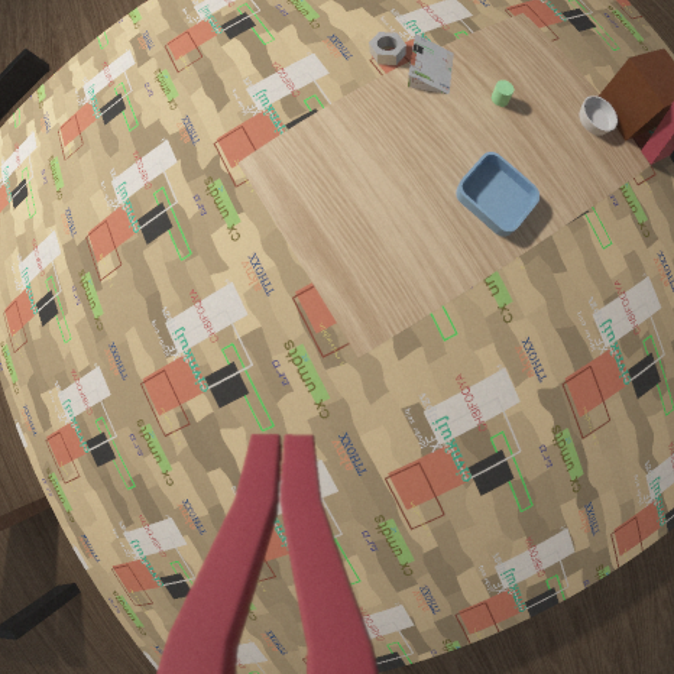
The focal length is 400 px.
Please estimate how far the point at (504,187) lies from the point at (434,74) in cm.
about 15.6cm
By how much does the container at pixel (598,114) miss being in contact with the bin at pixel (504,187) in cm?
about 12.6cm
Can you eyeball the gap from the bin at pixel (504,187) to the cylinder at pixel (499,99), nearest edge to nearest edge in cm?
about 7.6cm
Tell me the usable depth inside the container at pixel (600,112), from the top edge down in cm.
about 1.6cm
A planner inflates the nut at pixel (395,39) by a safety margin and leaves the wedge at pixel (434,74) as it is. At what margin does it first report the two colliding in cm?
about 0.9cm
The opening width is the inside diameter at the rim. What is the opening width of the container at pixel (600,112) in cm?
about 4.5cm
